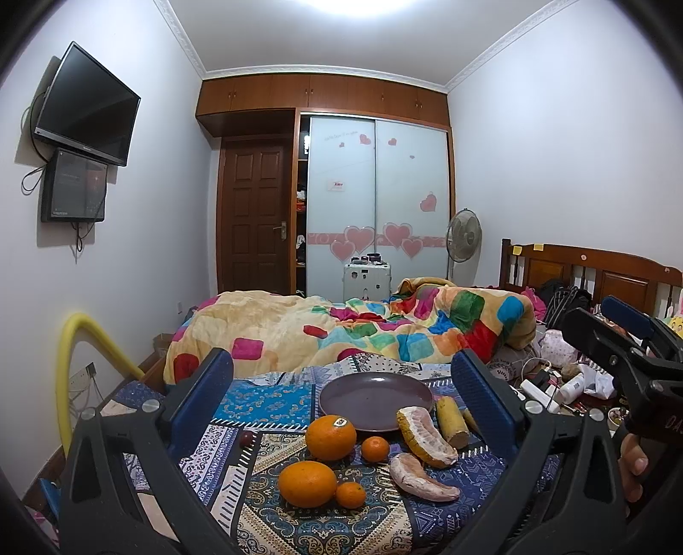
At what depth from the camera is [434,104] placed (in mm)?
2211

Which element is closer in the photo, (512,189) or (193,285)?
(512,189)

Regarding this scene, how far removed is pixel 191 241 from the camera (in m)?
2.225

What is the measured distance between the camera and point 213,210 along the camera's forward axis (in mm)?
2655

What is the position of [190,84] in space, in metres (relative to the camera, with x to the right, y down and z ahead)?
(-1.384, -1.730, 1.602)

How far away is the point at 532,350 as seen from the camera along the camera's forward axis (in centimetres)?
77.7

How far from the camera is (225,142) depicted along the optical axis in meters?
2.571

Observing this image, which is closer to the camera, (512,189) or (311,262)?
(512,189)

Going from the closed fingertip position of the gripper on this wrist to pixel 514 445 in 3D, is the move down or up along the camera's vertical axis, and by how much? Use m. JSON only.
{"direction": "down", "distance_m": 0.019}

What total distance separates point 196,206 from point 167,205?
0.651 metres

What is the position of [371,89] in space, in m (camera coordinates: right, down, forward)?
(0.286, -1.825, 2.106)

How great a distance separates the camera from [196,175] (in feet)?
7.255

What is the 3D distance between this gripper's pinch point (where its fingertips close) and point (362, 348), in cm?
63.8

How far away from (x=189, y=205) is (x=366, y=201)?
167.5 cm

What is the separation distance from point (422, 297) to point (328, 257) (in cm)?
129.6

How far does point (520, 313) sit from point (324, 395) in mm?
672

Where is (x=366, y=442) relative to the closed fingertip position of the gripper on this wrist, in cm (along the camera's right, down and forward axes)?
(3.0, 18.0, 15.7)

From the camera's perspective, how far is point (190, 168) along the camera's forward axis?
204.2cm

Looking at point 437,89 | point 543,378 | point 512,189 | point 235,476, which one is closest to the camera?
point 235,476

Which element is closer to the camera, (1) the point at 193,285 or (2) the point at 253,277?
(1) the point at 193,285

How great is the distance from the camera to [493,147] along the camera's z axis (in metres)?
1.671

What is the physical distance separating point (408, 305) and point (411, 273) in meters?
1.173

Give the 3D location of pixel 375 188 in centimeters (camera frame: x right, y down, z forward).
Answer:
(30.2, -79.1, 228.2)

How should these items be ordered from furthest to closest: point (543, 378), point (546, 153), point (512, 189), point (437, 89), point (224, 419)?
point (437, 89) → point (512, 189) → point (546, 153) → point (543, 378) → point (224, 419)

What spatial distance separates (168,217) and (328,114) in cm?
168.0

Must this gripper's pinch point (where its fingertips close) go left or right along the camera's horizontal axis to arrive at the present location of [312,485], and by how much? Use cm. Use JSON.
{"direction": "left", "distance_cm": 3.0}

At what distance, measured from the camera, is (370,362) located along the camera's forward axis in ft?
2.092
